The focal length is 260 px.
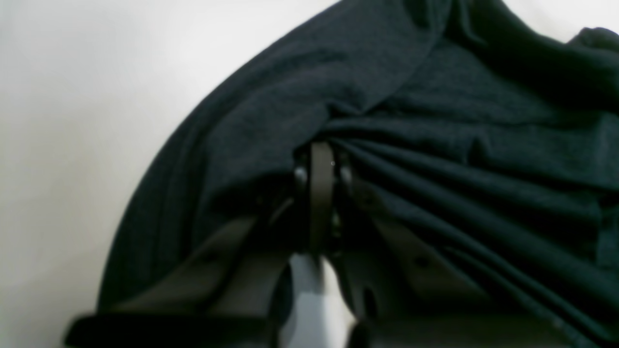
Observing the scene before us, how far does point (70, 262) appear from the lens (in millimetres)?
96

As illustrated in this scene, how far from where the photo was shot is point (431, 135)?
13.1 cm

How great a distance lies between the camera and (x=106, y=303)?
3.76 inches

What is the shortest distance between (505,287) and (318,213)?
0.097 m

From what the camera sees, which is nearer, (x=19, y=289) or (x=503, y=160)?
(x=19, y=289)

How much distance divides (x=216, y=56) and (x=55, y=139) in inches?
2.86

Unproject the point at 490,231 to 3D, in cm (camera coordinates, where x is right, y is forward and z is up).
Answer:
(8.8, 12.4, -2.8)

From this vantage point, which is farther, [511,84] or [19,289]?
[511,84]

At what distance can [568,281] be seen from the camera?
12.1cm

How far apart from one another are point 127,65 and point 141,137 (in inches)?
1.35

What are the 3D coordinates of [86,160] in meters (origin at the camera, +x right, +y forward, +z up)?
(-0.088, 0.105, 0.005)

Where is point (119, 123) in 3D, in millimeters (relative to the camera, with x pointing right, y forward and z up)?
(-79, 110, 21)

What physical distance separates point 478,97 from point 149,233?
178 millimetres

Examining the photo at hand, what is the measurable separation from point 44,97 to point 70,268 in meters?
0.069

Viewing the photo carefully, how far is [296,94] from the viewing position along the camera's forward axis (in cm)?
12.3

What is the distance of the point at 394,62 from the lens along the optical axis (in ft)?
0.464

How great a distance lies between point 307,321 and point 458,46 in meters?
0.171

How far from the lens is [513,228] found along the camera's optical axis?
12.6 cm

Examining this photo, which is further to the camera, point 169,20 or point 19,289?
point 169,20

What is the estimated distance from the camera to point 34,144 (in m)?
0.102

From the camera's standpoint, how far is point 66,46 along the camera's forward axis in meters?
0.114
